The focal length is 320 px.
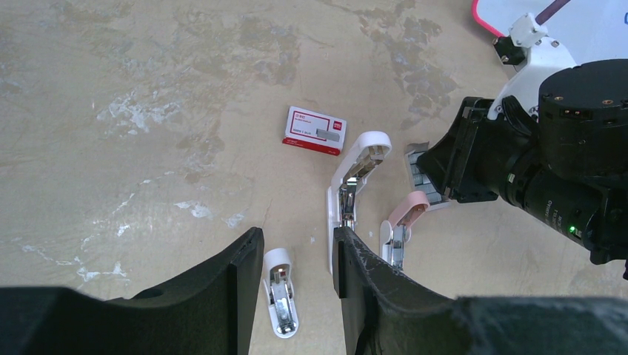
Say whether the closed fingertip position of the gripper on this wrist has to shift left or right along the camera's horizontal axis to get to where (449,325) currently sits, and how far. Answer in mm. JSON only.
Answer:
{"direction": "right", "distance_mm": 23}

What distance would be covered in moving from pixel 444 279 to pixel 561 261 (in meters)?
0.198

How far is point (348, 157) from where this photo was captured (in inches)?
11.93

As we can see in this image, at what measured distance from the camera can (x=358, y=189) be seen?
0.342 metres

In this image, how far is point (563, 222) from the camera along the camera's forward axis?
218mm

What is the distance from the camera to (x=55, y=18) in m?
0.318

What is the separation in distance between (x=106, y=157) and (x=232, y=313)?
29.7cm

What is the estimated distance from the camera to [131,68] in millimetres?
331

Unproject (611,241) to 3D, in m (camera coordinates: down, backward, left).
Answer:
(0.040, -0.208, -0.193)

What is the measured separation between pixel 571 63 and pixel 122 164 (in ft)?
1.355

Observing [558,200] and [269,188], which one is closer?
[558,200]

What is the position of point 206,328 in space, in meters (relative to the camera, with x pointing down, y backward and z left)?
(0.032, -0.068, 0.024)

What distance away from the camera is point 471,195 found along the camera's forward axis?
12.23 inches

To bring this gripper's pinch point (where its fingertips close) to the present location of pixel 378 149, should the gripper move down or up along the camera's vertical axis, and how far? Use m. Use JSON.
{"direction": "up", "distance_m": 0.051}

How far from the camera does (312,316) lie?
34.6 cm

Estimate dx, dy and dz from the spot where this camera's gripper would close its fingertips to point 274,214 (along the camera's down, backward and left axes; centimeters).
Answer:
(1.3, -20.2, 4.1)

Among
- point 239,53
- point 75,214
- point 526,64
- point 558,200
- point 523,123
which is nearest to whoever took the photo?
point 558,200

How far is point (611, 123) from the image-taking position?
0.551 feet

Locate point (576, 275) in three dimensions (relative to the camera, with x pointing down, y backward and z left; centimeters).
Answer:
(13.7, -45.4, -37.2)

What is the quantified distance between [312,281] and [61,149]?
0.284 m

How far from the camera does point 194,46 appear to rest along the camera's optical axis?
1.155ft

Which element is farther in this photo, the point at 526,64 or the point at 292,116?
the point at 292,116

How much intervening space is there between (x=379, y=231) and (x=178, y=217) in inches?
8.87

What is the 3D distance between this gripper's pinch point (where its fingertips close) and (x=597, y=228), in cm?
20.0

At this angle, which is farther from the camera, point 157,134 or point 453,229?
point 453,229

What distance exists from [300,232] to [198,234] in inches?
4.23

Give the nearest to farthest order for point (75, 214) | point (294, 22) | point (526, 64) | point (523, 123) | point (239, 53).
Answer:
point (526, 64)
point (523, 123)
point (75, 214)
point (239, 53)
point (294, 22)
